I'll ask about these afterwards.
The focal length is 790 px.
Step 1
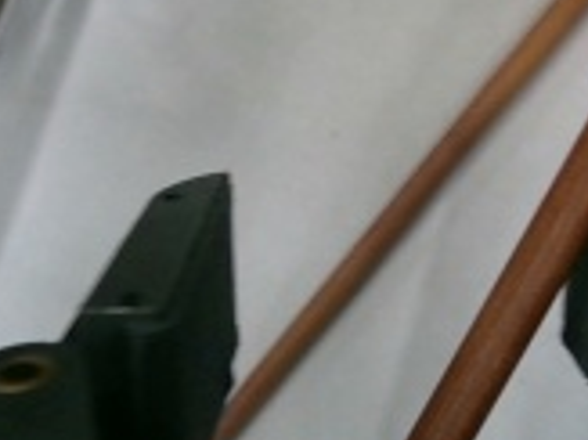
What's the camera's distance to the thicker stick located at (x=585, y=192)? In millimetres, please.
I'd say 84 millimetres.
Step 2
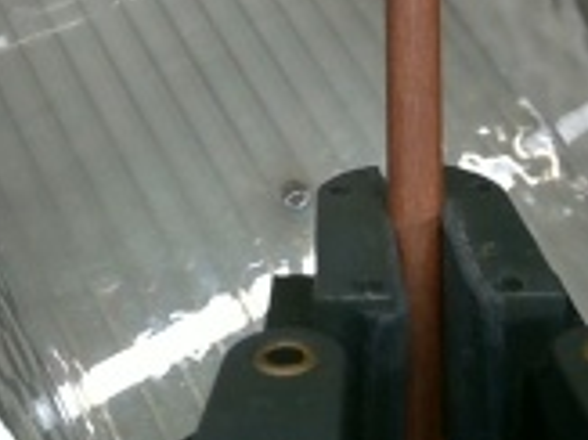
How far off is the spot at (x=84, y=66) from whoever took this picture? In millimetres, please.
The depth is 221 millimetres.
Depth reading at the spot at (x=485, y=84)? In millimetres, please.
Roughly 225 millimetres from the viewpoint.
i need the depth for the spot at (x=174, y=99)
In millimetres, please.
Around 219 millimetres.
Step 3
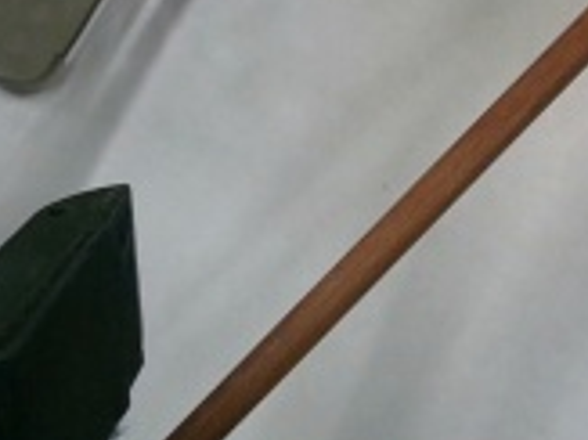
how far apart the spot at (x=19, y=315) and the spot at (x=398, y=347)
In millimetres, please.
Roughly 120 millimetres.
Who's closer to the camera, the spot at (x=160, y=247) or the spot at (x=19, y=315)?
The spot at (x=19, y=315) is closer to the camera.
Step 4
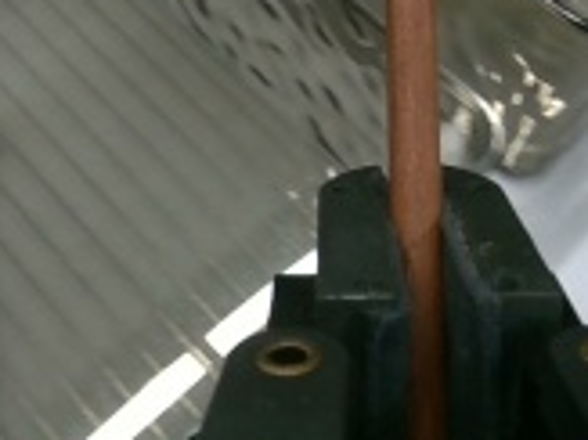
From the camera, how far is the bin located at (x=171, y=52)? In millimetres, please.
259 millimetres from the camera.
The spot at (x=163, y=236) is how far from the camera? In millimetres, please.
231 millimetres, roughly.
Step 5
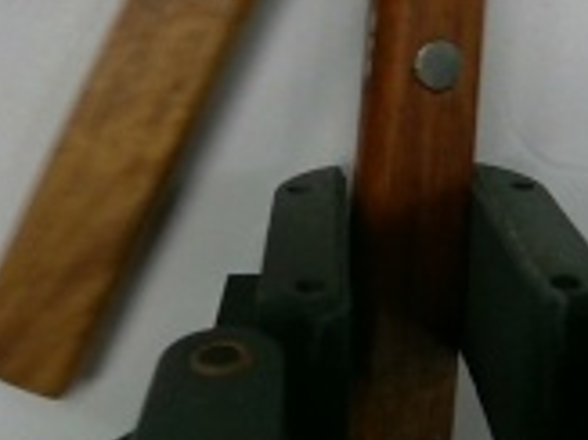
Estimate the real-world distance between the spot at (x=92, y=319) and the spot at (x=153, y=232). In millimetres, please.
They're about 14 millimetres apart.
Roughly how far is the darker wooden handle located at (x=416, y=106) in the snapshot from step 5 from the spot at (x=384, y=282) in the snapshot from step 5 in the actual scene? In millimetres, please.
Just about 20 millimetres.
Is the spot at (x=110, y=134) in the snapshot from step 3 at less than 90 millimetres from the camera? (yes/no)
no
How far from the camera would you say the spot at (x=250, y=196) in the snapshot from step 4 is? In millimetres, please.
Maybe 237 millimetres.
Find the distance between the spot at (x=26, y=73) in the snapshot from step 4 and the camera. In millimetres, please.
About 256 millimetres from the camera.
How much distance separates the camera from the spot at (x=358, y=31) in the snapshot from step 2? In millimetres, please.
Around 230 millimetres.
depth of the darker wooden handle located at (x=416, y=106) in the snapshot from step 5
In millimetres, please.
85 millimetres.
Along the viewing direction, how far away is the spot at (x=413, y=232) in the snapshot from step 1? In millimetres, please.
About 168 millimetres from the camera.
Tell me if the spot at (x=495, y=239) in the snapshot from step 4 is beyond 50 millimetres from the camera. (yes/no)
yes
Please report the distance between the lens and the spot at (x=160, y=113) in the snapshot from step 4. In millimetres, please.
Estimated at 249 millimetres.
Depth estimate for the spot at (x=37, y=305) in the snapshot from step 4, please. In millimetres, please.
It's roughly 223 millimetres from the lens.
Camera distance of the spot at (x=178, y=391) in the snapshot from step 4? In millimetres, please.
The camera is 213 millimetres from the spot at (x=178, y=391) in the snapshot from step 4.
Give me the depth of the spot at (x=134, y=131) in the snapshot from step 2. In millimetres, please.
I'd say 215 millimetres.
